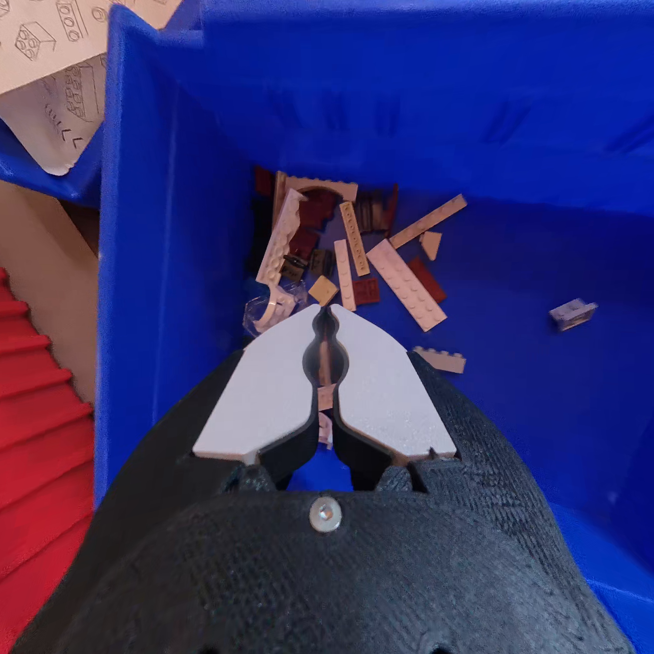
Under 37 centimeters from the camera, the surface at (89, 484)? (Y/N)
Y
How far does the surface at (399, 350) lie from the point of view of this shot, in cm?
~9.7 centimeters
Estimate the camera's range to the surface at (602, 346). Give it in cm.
~16.2 centimeters
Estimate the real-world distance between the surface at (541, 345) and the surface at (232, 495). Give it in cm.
~19.1 centimeters
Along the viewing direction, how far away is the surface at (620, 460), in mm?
~167 millimeters
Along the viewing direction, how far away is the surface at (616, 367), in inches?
~6.4 inches
